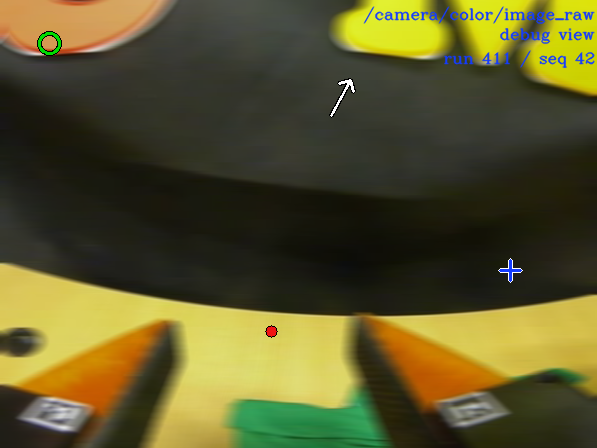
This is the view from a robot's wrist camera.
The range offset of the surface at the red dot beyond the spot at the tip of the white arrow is 3.4 in.
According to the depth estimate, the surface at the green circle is 8.7 in from the camera.
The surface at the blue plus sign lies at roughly 16.8 in from the camera.
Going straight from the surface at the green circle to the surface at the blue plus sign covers 27.2 in.
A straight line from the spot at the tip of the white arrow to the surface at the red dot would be 12.4 in long.
